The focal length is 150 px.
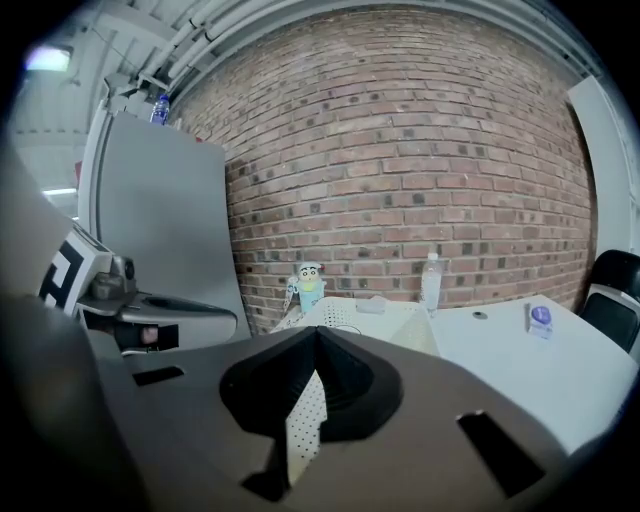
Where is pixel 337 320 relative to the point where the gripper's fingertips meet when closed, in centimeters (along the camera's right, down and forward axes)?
(5.2, 12.3, 27.3)

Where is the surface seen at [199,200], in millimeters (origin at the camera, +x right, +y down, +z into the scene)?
(-465, -207, 470)

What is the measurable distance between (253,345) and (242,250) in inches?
28.63

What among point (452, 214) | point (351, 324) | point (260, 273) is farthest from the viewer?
point (260, 273)

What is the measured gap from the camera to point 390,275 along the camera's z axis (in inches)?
20.04

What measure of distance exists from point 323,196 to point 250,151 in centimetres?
43.1

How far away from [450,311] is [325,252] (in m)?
0.531

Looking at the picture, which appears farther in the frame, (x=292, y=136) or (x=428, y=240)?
(x=292, y=136)

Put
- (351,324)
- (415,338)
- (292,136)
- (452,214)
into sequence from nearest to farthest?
(415,338), (351,324), (452,214), (292,136)

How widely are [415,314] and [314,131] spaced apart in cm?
68.2

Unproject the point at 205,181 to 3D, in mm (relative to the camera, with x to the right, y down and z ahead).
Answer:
(-463, -293, 485)

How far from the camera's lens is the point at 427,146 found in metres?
0.383

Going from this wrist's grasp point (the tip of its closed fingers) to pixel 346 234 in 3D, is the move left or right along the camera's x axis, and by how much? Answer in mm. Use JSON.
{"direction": "right", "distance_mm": 99}

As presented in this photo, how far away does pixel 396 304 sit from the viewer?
1.042 feet

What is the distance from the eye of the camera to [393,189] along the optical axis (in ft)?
1.483

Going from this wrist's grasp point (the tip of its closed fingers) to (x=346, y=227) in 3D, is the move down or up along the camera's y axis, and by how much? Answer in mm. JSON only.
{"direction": "up", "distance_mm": 149}

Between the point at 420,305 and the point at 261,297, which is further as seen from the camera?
the point at 261,297

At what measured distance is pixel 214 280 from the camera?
53.9cm

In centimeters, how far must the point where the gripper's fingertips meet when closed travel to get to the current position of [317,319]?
26.0

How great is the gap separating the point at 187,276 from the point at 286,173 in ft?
1.765

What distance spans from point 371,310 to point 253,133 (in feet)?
2.809

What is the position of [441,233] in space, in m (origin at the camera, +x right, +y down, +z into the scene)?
(0.408, -0.071, 0.428)

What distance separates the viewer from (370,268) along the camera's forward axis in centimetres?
52.7

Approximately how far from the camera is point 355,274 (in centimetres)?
54.9

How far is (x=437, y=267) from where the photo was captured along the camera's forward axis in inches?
15.86

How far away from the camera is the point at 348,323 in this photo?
36.9 cm

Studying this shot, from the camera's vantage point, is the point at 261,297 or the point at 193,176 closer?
the point at 193,176
